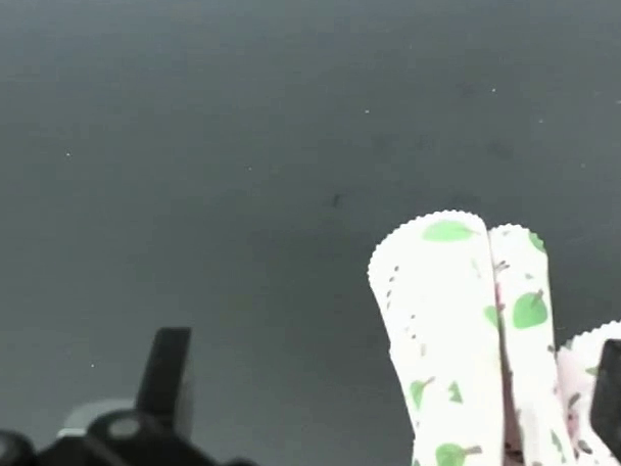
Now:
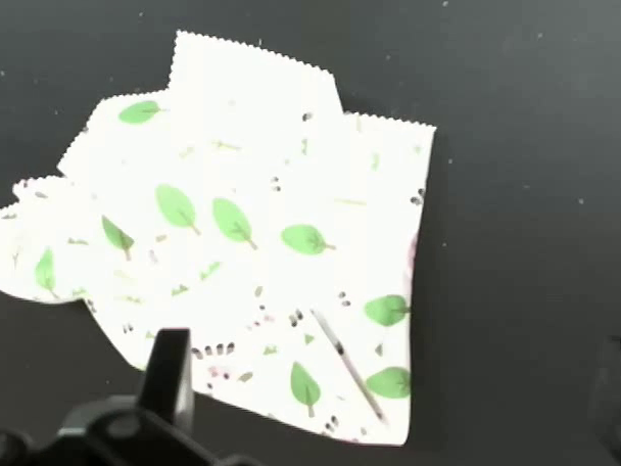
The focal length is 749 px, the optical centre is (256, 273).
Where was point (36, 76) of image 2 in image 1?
[529, 85]
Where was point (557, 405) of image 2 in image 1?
out of view
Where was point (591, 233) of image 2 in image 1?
out of view
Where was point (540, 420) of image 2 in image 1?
out of view
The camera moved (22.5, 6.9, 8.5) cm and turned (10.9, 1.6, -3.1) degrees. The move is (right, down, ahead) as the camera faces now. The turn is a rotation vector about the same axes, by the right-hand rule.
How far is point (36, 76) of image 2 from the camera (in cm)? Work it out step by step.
Match in image 1: (529, 85)
Lens distortion: small
Corrected for the turn = (529, 85) rotated by (-10.9, -1.6, 3.1) degrees = (504, 246)
Disparity in x = 504 - 36 = 468 px
Pixels from centre = 504 - 256 = 248 px
Depth = (focal length * move right - pixels from centre * move ahead) / disparity = (749 * 22.5 - 248 * 8.5) / 468 = (16852.5 - 2108) / 468 = 14744.5 / 468 = 31.5 cm
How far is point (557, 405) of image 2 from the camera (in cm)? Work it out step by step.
Match in image 1: out of view, so can't triangulate
Depth: about 29.1 cm
